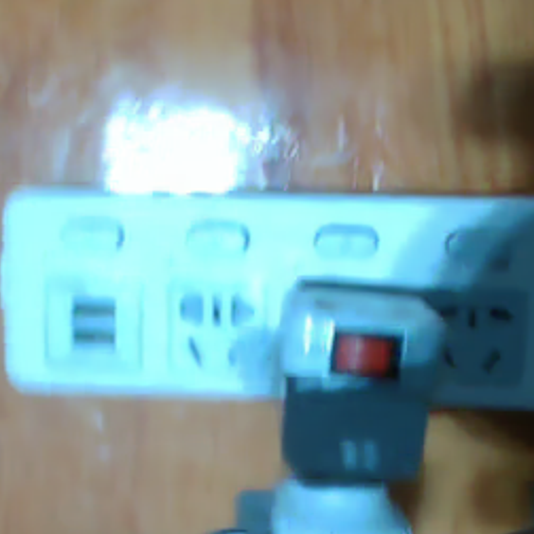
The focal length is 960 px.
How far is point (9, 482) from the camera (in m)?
0.365
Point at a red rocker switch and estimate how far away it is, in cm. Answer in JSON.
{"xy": [367, 352], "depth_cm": 24.9}
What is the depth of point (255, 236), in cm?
31.2
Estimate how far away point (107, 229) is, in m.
0.315
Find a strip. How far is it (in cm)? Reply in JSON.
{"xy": [179, 295], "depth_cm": 31.8}
